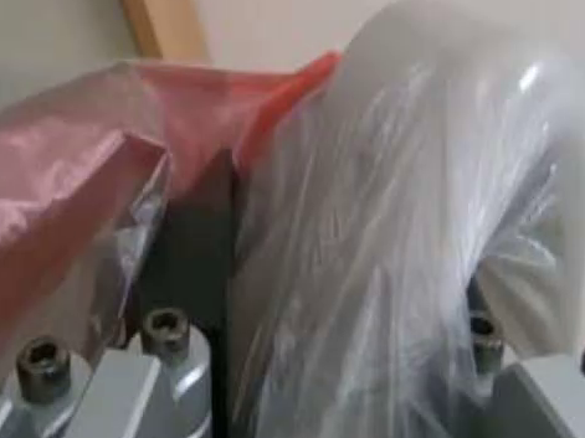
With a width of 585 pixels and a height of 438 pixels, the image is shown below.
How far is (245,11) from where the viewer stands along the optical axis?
0.69 m

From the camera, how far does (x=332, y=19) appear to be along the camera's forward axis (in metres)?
0.71

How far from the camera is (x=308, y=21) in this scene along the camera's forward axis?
0.70 m

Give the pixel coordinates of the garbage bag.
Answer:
(46, 178)

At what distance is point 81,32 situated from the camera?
1.163 feet

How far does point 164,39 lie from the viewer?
38.5cm

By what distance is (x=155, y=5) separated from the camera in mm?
389

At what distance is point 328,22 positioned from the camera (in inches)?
27.87
